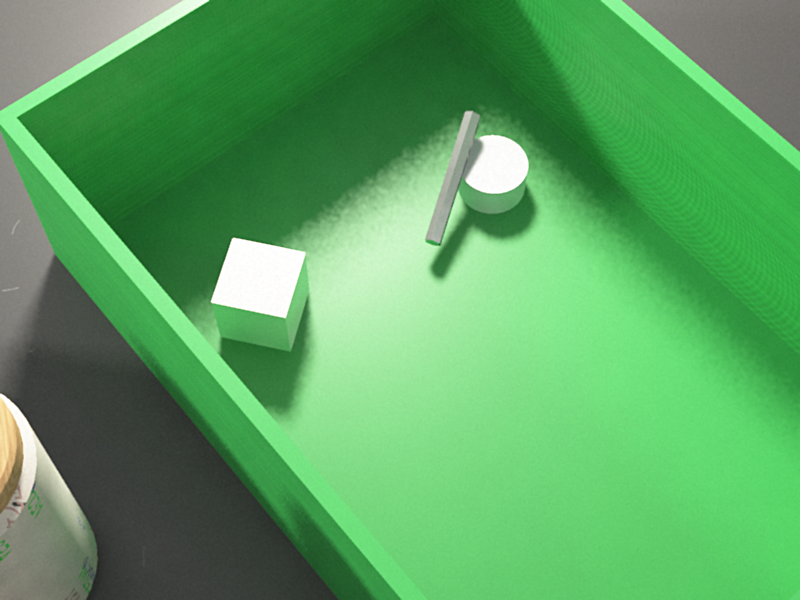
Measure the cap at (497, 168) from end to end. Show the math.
Actual size ≈ 4.0 cm
Opposite edges: (484, 212), (507, 139)
Size in the image = √((507 − 484)² + (212 − 139)²) = 77 px
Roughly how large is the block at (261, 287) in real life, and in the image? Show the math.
Actual size ≈ 5.0 cm
Opposite edges: (250, 342), (270, 246)
Size in the image = √((270 − 250)² + (342 − 246)²) = 98 px
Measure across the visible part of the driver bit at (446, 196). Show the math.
Actual size ≈ 7.4 cm
Opposite edges: (431, 244), (473, 112)
Size in the image = √((473 − 431)² + (244 − 112)²) = 139 px
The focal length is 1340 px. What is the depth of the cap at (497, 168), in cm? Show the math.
Distance = focal length × actual size / size in the image = 1340 × 4.0 / 77 = 69.6 cm
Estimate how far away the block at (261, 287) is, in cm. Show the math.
Distance = focal length × actual size / size in the image = 1340 × 5.0 / 98 = 68.4 cm
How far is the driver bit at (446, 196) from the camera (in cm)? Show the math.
Distance = focal length × actual size / size in the image = 1340 × 7.4 / 139 = 71.3 cm
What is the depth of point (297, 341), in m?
0.672
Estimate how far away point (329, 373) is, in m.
0.663
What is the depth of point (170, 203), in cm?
71.1
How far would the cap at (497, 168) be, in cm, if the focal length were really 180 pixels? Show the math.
Distance = focal length × actual size / size in the image = 180 × 4.0 / 77 = 9.4 cm
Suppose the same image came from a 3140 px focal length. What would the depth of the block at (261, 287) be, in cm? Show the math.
Distance = focal length × actual size / size in the image = 3140 × 5.0 / 98 = 160.2 cm
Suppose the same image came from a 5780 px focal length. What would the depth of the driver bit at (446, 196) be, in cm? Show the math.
Distance = focal length × actual size / size in the image = 5780 × 7.4 / 139 = 307.7 cm
